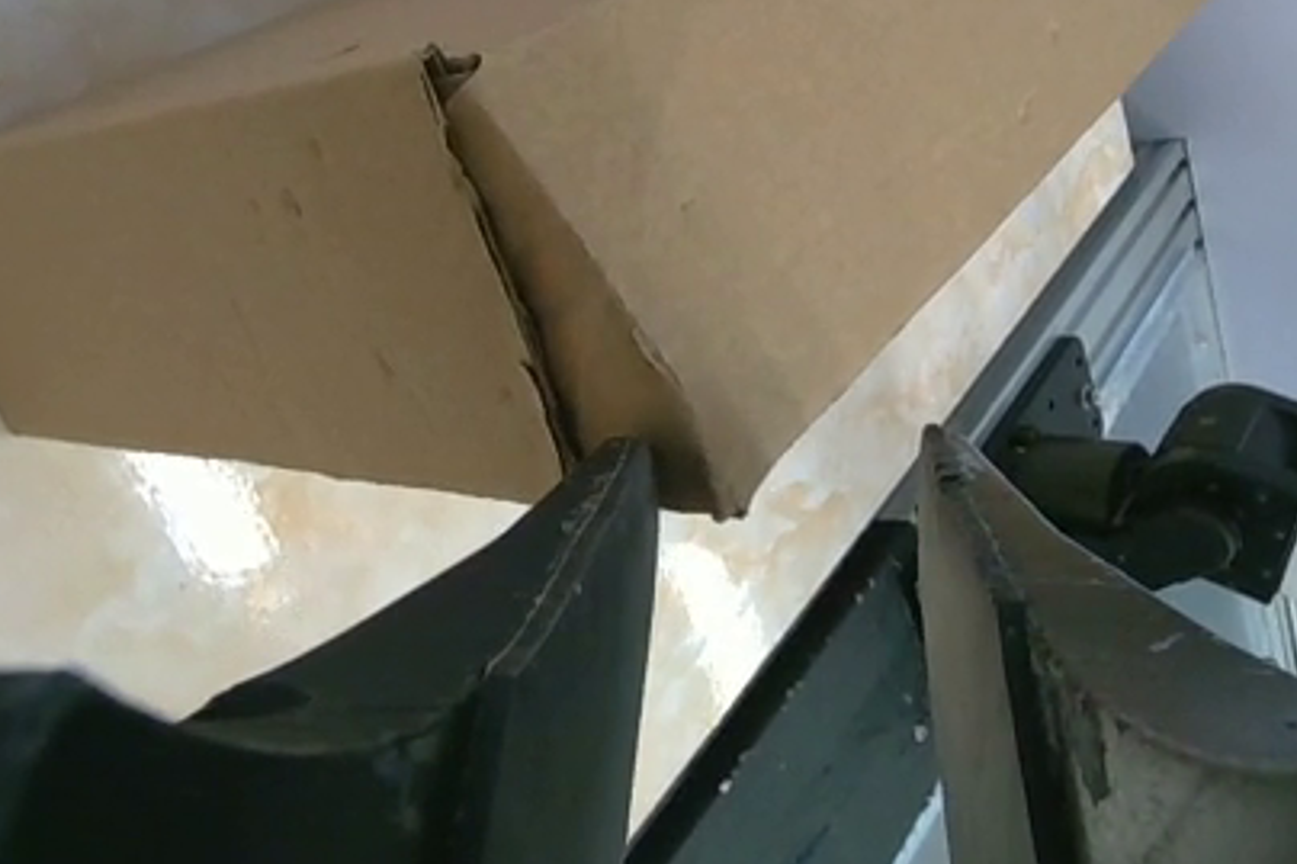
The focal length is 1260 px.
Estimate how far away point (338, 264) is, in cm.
16.3
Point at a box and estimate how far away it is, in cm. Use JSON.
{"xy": [640, 162], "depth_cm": 14.8}
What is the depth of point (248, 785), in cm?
4.4
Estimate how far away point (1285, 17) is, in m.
0.744
